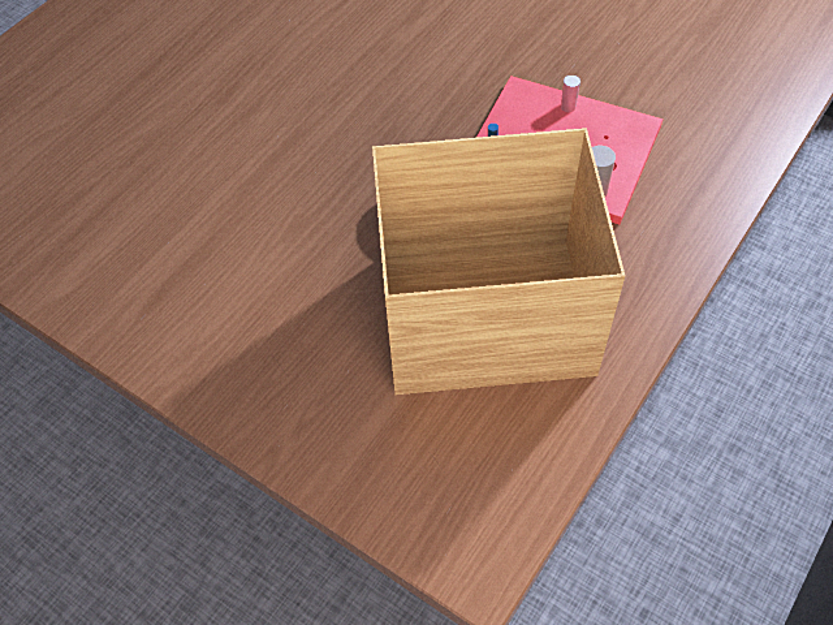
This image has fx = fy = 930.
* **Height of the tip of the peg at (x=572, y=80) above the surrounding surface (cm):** 4.2
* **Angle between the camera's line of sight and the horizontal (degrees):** 57
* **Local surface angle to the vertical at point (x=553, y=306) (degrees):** 0
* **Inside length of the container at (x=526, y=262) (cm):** 20.1
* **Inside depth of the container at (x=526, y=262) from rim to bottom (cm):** 17.2
